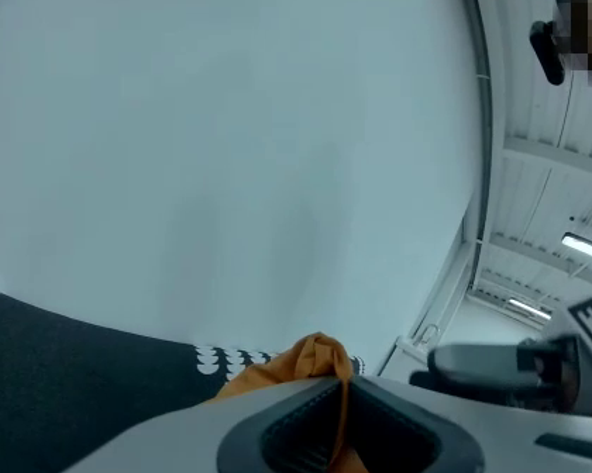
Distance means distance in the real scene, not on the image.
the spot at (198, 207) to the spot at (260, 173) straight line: 13 centimeters
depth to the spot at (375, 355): 108 centimeters
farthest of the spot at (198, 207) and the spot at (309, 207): the spot at (309, 207)
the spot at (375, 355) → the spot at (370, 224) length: 88 centimeters
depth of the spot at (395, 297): 101 centimeters
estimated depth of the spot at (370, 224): 70 centimeters
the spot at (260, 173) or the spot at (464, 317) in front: the spot at (260, 173)
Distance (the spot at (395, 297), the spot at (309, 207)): 80 centimeters
